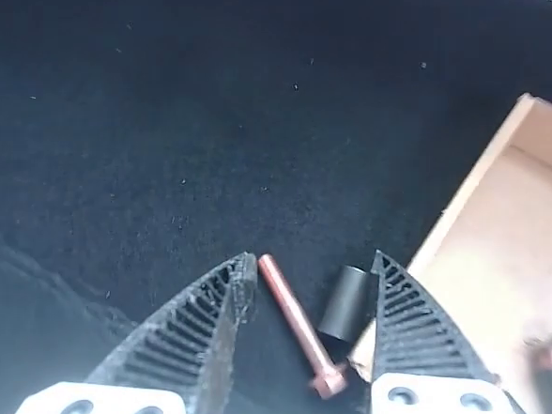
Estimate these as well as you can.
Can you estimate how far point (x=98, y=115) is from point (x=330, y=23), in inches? about 6.1 inches
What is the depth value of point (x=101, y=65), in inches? about 10.7 inches
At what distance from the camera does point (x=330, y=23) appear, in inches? about 10.4 inches
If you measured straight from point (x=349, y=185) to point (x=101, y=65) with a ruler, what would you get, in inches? about 6.9 inches
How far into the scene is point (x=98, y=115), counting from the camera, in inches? about 10.4 inches
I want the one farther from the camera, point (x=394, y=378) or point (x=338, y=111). point (x=338, y=111)
